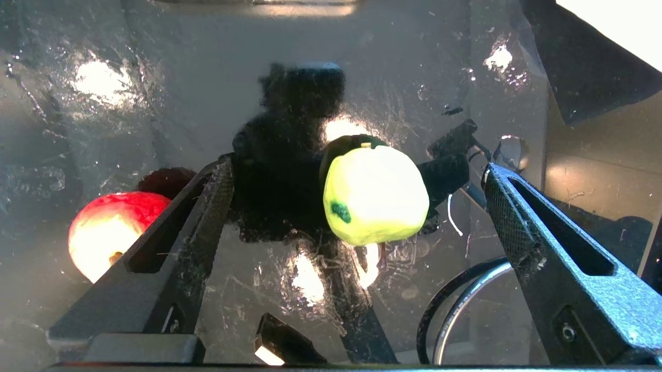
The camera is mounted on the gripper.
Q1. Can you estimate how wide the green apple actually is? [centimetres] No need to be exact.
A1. 3 centimetres or so.

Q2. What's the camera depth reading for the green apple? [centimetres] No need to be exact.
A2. I'd estimate 10 centimetres.

